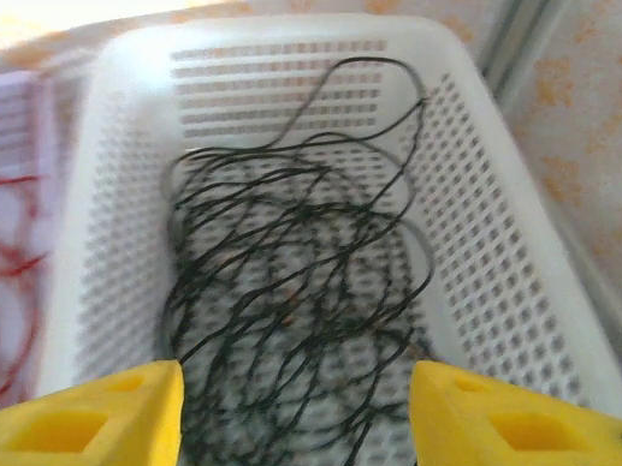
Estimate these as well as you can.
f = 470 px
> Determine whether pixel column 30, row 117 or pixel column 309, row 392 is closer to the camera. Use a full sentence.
Of pixel column 30, row 117 and pixel column 309, row 392, the lower depth value goes to pixel column 309, row 392.
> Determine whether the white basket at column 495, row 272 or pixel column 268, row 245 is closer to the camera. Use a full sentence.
Of the white basket at column 495, row 272 and pixel column 268, row 245, the lower depth value goes to the white basket at column 495, row 272.
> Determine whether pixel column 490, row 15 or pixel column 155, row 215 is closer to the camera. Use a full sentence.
Of pixel column 490, row 15 and pixel column 155, row 215, the lower depth value goes to pixel column 155, row 215.
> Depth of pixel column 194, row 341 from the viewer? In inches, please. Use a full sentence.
Relative to the camera, pixel column 194, row 341 sits at a depth of 12.3 inches.
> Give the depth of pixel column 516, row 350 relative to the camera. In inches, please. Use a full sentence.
The camera is separated from pixel column 516, row 350 by 10.8 inches.
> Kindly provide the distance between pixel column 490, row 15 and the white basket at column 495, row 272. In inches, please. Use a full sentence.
Pixel column 490, row 15 and the white basket at column 495, row 272 sit about 10.7 inches from each other.
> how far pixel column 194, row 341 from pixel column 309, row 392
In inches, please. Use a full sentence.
The distance separating pixel column 194, row 341 and pixel column 309, row 392 is roughly 3.2 inches.
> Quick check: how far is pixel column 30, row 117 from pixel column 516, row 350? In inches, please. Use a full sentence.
In the real scene, pixel column 30, row 117 and pixel column 516, row 350 are separated by 14.9 inches, point to point.
